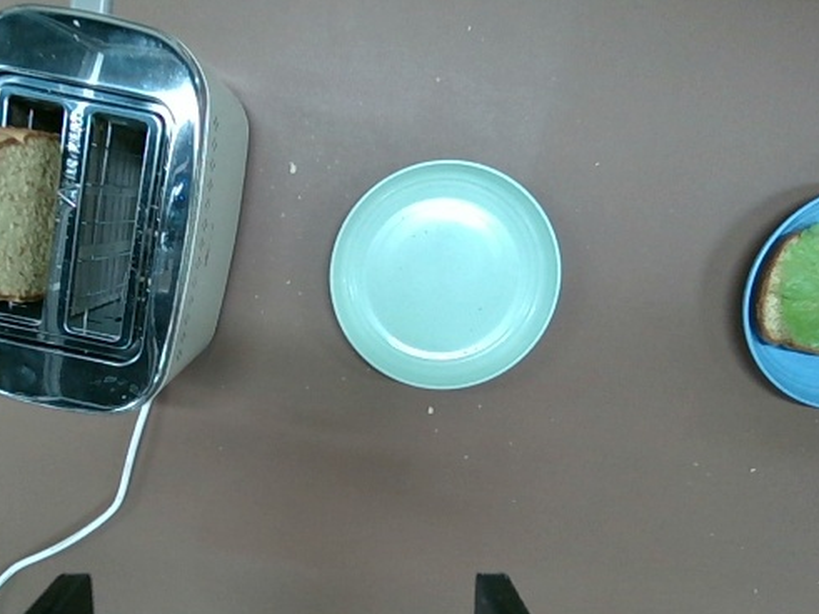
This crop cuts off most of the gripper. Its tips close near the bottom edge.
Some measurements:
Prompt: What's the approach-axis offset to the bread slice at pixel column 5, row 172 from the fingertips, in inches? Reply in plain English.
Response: The forward distance from the fingertips along the approach axis to the bread slice at pixel column 5, row 172 is 8.6 in.

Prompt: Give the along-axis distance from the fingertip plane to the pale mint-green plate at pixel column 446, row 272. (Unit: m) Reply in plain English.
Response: The forward distance from the fingertips along the approach axis to the pale mint-green plate at pixel column 446, row 272 is 0.418 m.

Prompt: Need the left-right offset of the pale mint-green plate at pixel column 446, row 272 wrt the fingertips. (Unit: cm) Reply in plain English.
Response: The left-right offset of the pale mint-green plate at pixel column 446, row 272 with respect to the end effector is 11.4 cm to the right.

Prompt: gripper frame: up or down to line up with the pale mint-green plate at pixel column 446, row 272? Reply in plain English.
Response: To aim directly at the pale mint-green plate at pixel column 446, row 272, the end effector must shift, in its own frame, up.

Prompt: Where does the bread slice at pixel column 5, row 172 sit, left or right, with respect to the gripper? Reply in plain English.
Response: For alignment with the bread slice at pixel column 5, row 172, the direction of travel is left.

